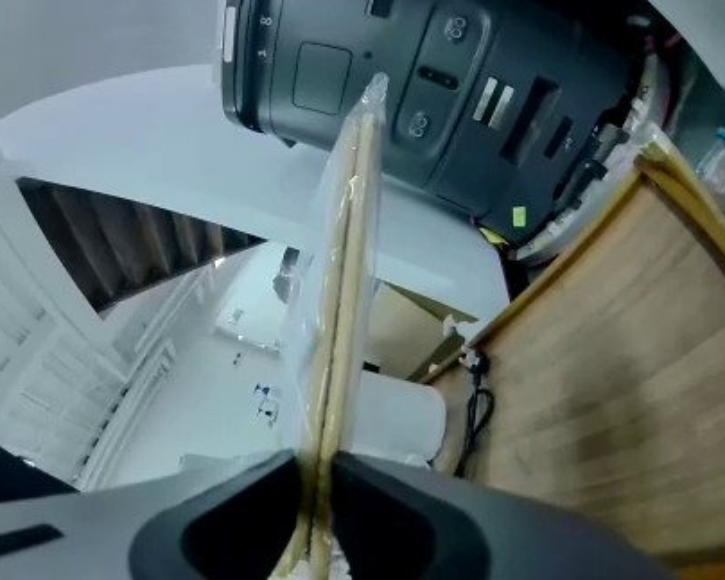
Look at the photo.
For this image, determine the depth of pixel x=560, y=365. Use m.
0.243
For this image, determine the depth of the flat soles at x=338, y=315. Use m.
0.107
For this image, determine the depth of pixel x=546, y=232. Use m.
0.701
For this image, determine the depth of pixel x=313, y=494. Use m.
0.089
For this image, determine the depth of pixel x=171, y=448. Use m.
2.267
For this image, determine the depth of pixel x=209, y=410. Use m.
2.684
